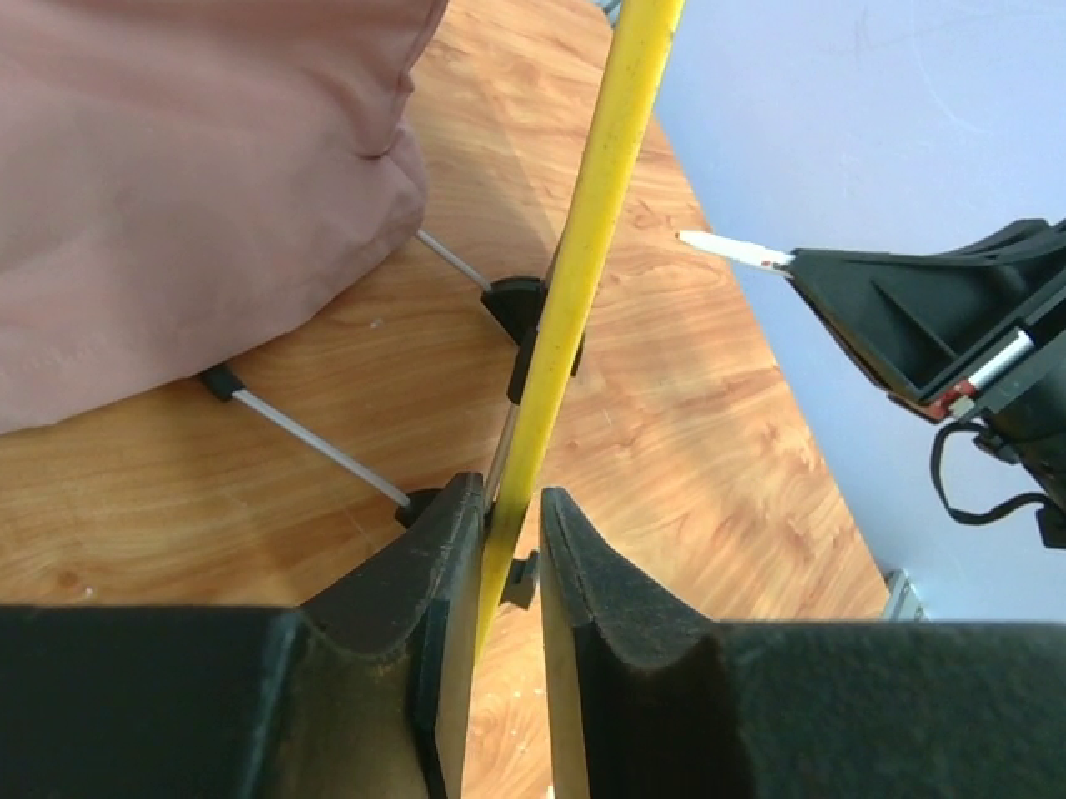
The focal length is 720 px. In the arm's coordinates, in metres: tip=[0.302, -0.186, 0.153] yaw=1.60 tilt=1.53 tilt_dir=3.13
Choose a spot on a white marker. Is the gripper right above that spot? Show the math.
White marker: at (747, 253)
Where the gripper would land: (217, 650)
Error right in the picture ≈ 0.137 m
Error up in the picture ≈ 0.179 m
Picture right, in the arm's axes = (cos(yaw), sin(yaw)) = (cos(1.60), sin(1.60)) = (-0.029, 1.000)
Picture up, in the arm's axes = (-sin(yaw), cos(yaw)) = (-1.000, -0.029)
Move = error right * picture right + error up * picture up = 0.137 * (-0.029, 1.000) + 0.179 * (-1.000, -0.029) = (-0.183, 0.132) m
New position = tip + move = (0.302, -0.186) + (-0.183, 0.132) = (0.119, -0.054) m
Length of the move = sqrt((-0.183)^2 + 0.132^2) = 0.226 m
Lined up (within 0.02 m)? 0.226 >= 0.02, so no
